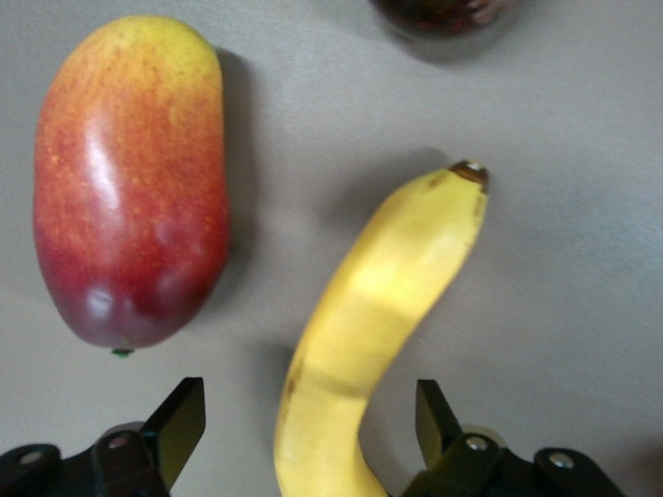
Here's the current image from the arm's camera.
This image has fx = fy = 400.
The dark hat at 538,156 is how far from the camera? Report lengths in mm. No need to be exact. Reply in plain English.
I don't see any dark hat in this image.
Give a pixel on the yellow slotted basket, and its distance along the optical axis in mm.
I'd need a view that shows the yellow slotted basket, and this one doesn't.
